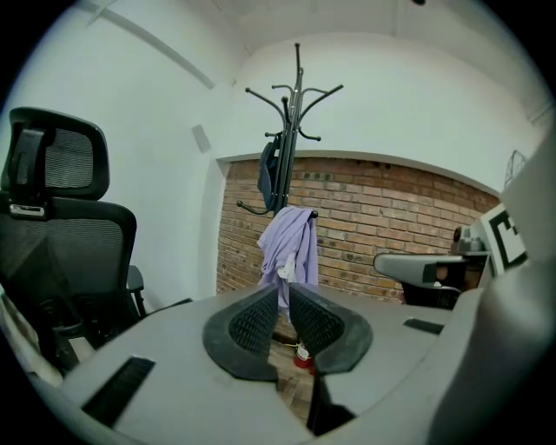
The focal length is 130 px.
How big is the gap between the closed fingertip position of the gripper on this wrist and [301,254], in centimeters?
25.1

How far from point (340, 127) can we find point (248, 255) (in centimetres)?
104.9

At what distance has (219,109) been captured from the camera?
902mm

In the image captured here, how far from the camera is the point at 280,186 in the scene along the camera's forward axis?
0.427m

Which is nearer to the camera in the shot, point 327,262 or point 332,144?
point 332,144

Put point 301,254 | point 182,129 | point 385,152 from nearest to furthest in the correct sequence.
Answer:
1. point 301,254
2. point 385,152
3. point 182,129

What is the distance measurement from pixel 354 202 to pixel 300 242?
55.0 centimetres

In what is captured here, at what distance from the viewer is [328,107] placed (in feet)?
2.043

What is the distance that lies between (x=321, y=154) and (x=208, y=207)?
91.6 centimetres

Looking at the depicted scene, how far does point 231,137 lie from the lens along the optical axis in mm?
898

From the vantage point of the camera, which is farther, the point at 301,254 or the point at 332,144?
the point at 332,144

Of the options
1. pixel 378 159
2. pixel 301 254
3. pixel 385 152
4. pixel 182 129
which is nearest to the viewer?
pixel 301 254

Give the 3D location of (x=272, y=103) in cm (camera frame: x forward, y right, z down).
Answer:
(39.6, -2.7, -44.4)

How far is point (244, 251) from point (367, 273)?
0.863m

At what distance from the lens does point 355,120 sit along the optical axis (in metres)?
0.569

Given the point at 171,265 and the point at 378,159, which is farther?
the point at 171,265

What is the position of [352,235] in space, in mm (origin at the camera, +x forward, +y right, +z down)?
(704, 423, 80)

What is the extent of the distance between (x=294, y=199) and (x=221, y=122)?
3.123 ft

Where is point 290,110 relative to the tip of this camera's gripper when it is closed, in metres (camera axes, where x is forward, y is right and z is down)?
(0.288, 0.033, -0.461)

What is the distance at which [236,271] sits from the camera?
1.033m

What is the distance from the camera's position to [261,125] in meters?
0.796

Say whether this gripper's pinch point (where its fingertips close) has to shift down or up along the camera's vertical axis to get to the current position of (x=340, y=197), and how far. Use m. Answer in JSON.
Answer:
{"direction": "up", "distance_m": 0.195}

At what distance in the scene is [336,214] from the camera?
2.442 feet

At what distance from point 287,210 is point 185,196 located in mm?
942

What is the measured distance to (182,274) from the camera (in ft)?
3.063

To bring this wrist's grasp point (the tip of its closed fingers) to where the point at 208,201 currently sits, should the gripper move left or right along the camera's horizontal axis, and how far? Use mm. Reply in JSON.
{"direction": "left", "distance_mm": 589}

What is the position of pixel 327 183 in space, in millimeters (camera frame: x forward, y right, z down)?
(767, 299, -233)
